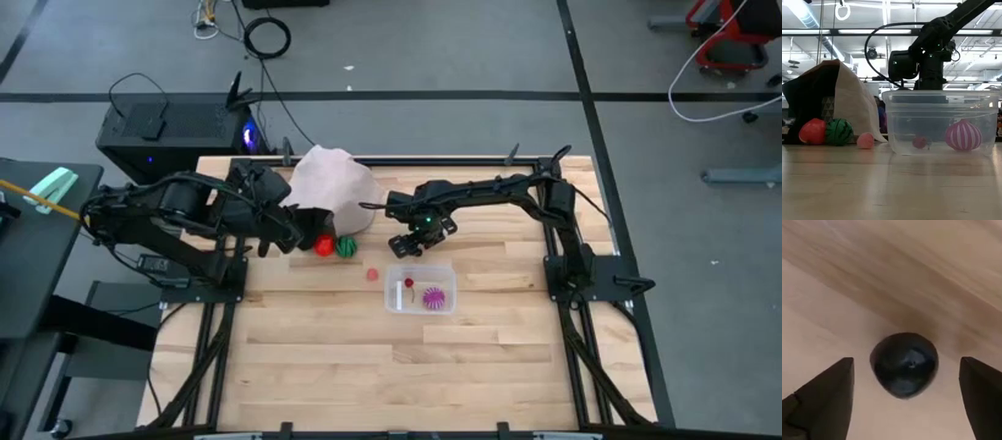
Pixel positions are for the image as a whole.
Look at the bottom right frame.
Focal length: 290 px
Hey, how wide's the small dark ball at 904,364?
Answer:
2.5 centimetres
